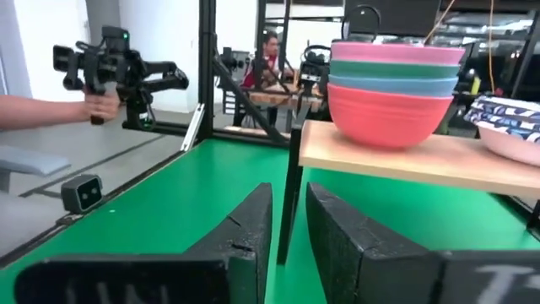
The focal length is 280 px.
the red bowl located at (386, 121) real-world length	120 millimeters.
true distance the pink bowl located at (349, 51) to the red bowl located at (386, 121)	87 millimeters.
